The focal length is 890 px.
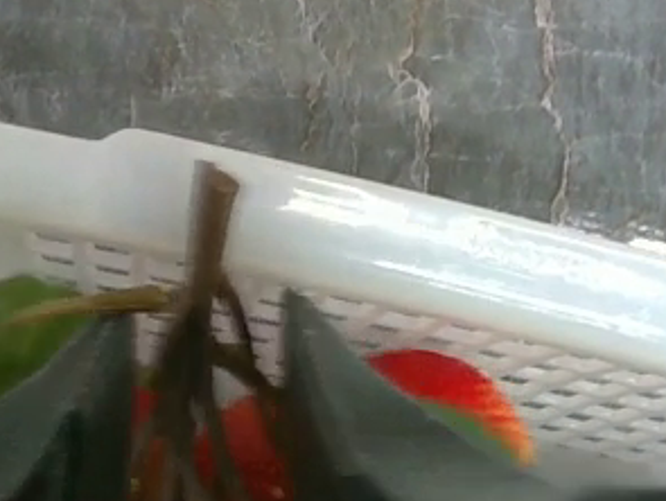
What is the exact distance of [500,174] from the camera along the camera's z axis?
9.98 inches

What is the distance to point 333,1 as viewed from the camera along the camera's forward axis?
0.249m

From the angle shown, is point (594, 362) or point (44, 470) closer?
point (44, 470)

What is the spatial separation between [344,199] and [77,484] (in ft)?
0.202

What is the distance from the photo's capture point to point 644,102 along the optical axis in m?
0.262

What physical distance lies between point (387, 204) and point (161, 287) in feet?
0.131

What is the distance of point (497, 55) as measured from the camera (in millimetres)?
256

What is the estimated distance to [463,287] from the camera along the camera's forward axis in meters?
0.141

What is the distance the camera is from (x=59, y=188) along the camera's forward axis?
132mm

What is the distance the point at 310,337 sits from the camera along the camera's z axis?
4.94 inches

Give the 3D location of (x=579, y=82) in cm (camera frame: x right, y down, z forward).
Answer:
(6.9, -4.8, 25.9)

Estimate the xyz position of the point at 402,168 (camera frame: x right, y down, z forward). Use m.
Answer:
(0.019, -0.023, 0.249)

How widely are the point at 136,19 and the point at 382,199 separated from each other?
12.9cm

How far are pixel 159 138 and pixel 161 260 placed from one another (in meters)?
0.019

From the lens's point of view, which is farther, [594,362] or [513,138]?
[513,138]

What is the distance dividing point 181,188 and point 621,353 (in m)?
0.073

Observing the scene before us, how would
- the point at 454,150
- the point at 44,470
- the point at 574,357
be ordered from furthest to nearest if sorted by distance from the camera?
the point at 454,150
the point at 574,357
the point at 44,470

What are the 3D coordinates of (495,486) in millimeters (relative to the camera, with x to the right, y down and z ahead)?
(13, 20, 77)

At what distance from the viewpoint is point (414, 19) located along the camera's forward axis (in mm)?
252

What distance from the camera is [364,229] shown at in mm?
139

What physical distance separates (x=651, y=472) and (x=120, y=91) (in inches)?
6.47

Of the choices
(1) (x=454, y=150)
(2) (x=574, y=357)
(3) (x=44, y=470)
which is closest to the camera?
(3) (x=44, y=470)

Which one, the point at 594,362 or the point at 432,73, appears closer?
the point at 594,362
